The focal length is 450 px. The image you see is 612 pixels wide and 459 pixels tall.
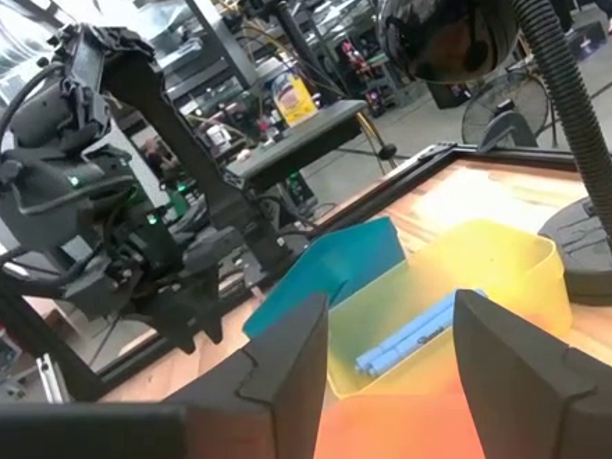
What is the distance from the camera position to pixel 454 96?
17.400 feet

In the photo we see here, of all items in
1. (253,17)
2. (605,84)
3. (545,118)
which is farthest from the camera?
(605,84)

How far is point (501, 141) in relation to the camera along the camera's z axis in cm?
68.1

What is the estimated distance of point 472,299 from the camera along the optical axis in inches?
3.74

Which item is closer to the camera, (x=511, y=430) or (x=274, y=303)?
(x=511, y=430)

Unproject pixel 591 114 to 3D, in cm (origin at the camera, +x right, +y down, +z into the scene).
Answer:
(18.2, -7.3, 27.0)

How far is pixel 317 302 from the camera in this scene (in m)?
0.097

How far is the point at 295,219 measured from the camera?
0.894 metres

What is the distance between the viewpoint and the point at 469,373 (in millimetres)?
90

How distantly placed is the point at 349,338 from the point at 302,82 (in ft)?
3.840

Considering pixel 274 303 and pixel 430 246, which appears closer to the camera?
pixel 430 246

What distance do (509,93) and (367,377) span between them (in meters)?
2.914

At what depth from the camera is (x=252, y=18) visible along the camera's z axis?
1.378 meters

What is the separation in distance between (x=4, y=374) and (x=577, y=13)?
7.442 metres

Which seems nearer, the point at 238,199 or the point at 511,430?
the point at 511,430

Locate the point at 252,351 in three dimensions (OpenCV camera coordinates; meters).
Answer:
(-0.008, 0.020, 0.074)

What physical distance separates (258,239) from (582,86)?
1.848 feet

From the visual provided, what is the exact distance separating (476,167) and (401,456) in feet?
1.695

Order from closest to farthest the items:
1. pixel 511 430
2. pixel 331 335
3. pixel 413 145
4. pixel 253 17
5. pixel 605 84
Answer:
pixel 511 430 < pixel 331 335 < pixel 253 17 < pixel 605 84 < pixel 413 145

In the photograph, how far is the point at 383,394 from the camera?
0.875 ft

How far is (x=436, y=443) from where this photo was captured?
265 millimetres

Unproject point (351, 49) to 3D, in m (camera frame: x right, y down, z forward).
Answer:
(0.547, -2.142, 5.350)

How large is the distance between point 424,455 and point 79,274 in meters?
0.325
